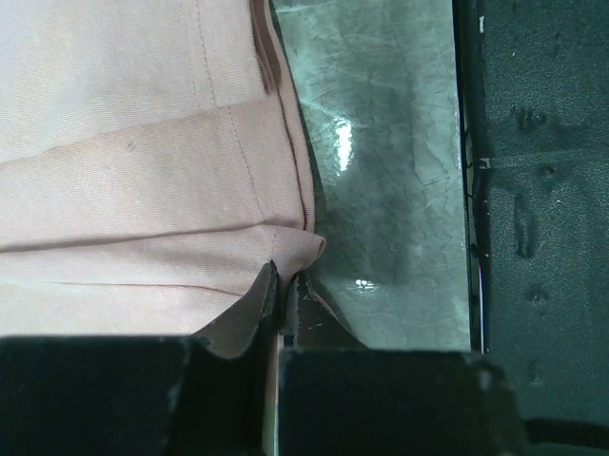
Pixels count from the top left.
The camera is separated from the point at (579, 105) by 4 inches.
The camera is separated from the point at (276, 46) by 5 inches.
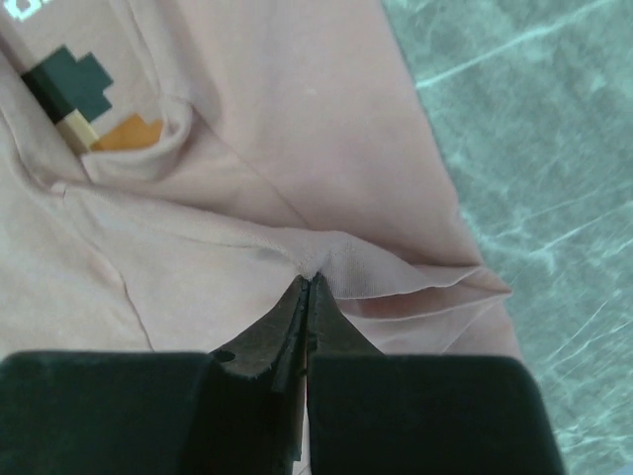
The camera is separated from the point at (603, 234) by 9 inches.
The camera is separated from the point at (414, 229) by 8 inches.
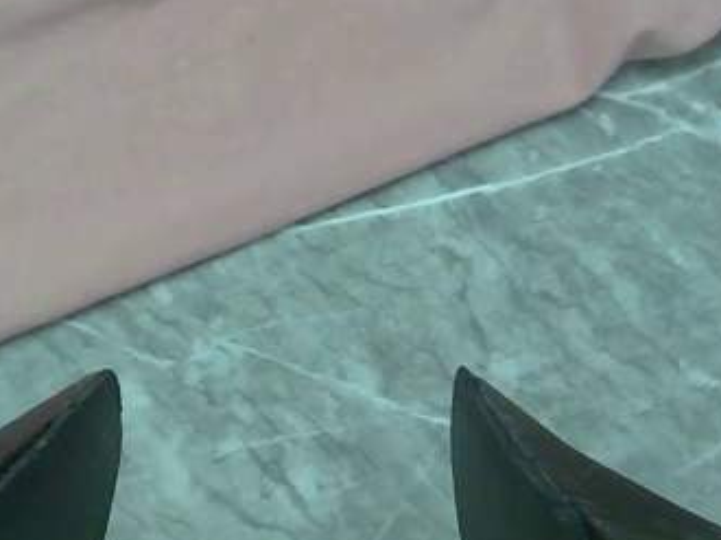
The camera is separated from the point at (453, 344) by 13 inches.
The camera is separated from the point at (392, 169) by 13 inches.
